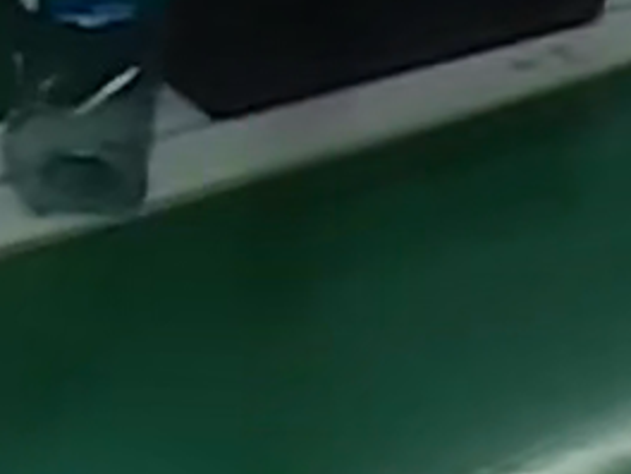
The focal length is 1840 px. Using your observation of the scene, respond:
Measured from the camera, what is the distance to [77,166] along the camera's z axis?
78.2 centimetres

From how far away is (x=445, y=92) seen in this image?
0.919 meters

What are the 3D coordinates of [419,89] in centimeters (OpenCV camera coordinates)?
(5.1, -7.2, 91.5)

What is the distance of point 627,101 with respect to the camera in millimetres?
1151

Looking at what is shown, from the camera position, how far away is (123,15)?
0.714 metres

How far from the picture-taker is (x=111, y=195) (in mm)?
778

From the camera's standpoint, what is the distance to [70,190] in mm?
777

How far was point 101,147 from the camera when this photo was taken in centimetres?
79.2

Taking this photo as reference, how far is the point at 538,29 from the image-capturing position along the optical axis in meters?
0.969

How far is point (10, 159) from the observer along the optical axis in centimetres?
77.6
